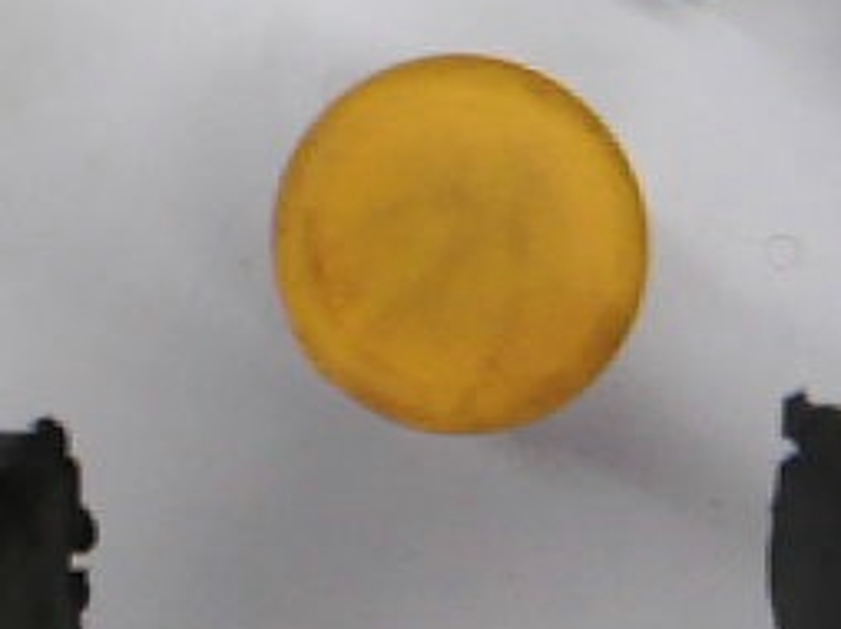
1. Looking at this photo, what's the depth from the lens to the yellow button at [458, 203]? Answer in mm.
It's roughly 163 mm from the lens.
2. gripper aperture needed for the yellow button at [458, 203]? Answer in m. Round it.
roughly 0.04 m
